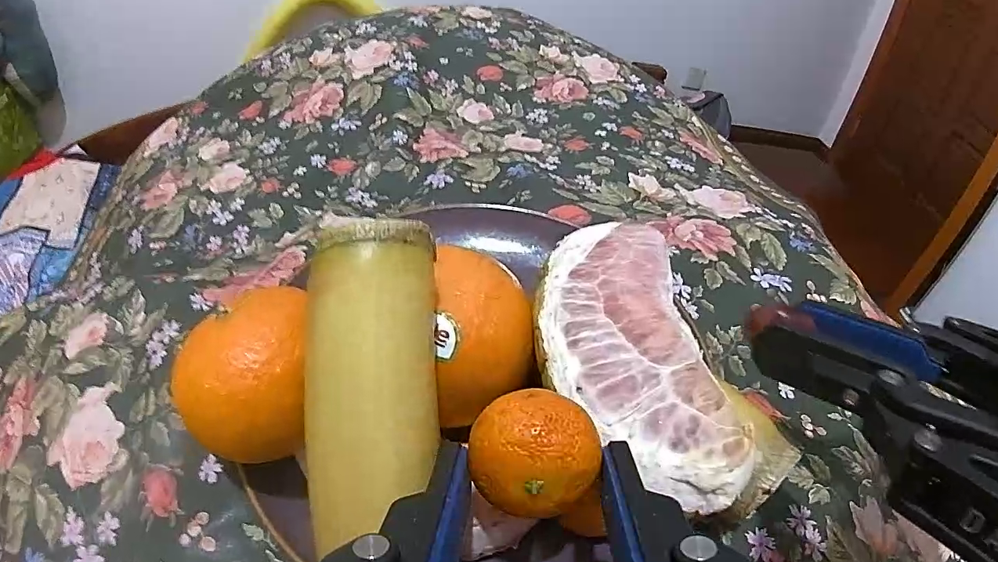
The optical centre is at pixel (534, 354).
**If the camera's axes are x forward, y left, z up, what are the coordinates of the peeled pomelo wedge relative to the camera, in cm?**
14.0, -3.0, -0.8

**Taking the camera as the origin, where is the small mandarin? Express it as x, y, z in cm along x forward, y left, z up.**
10.6, 0.1, -2.7

